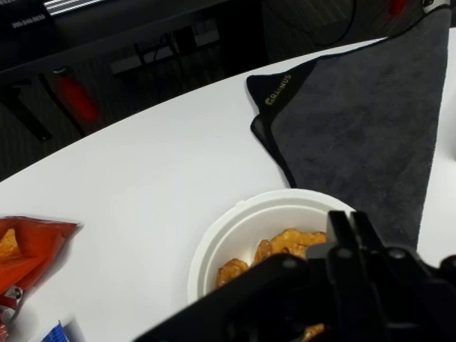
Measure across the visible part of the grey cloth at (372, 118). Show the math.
Physical size ≈ 19.4 cm
Edge pixels: (256, 101), (436, 128)
Size in pixels = √((436 - 256)² + (128 - 101)²) = 182 px
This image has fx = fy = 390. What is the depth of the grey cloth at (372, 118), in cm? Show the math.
Depth = focal length · physical size / size in pixels = 390 · 19.4 / 182 = 41.6 cm
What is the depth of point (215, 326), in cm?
9.3
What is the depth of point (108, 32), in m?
0.377
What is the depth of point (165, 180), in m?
0.405
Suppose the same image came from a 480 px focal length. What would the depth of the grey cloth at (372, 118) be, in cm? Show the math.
Depth = focal length · physical size / size in pixels = 480 · 19.4 / 182 = 51.2 cm
